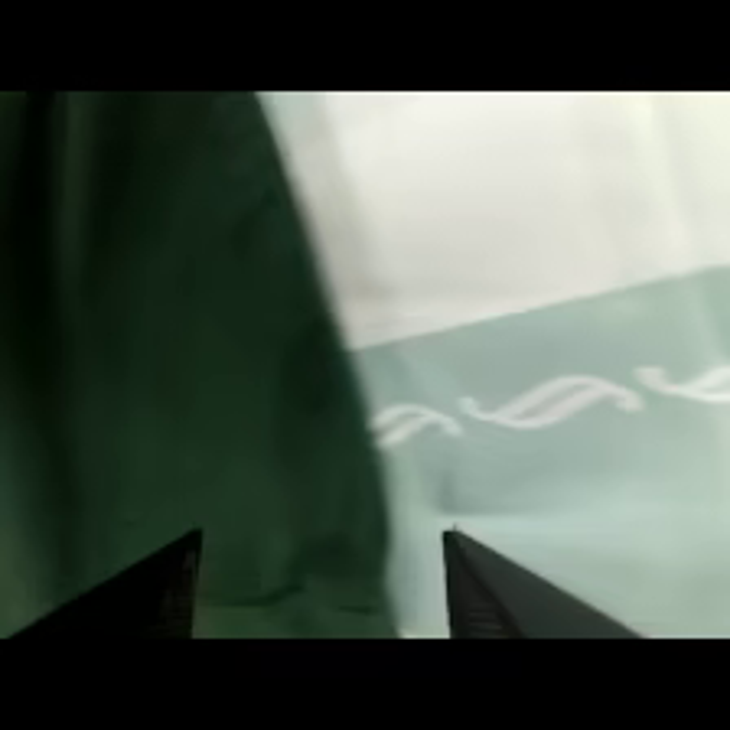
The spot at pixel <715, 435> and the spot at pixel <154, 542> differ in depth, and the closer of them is the spot at pixel <715, 435>.
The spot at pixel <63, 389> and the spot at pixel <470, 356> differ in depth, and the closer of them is the spot at pixel <470, 356>.
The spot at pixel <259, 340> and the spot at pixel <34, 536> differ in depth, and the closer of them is the spot at pixel <259, 340>.
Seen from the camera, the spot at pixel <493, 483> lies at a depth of 16.7cm.
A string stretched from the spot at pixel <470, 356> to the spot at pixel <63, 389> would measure 11.6cm.
